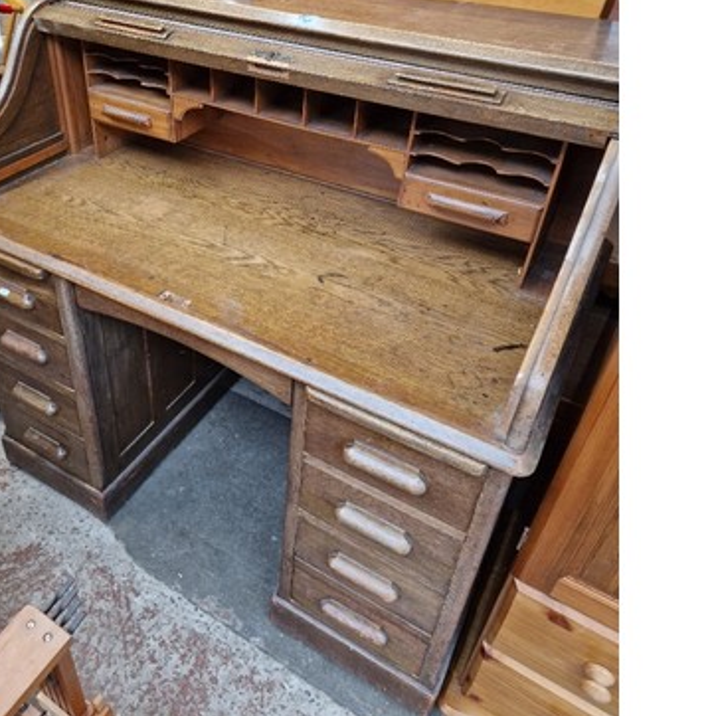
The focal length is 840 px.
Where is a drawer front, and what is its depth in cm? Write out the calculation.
Pixel: (392, 467)
Edges: (305, 422), (473, 509)
Size in the image = √((473 − 305)² + (509 − 422)²) = 189 px
Real size ≈ 31.7 cm
Depth = focal length × real size / size in the image = 840 × 31.7 / 189 = 140.9 cm
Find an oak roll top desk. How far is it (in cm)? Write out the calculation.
Pixel: (293, 260)
Edges: (26, 16), (525, 473)
Size in the image = √((525 − 26)² + (473 − 16)²) = 677 px
Real size ≈ 128.7 cm
Depth = focal length × real size / size in the image = 840 × 128.7 / 677 = 159.7 cm
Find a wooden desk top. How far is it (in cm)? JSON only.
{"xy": [285, 279], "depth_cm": 158.9}
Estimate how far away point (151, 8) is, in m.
1.634
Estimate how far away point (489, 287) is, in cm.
156.8
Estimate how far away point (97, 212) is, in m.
1.769
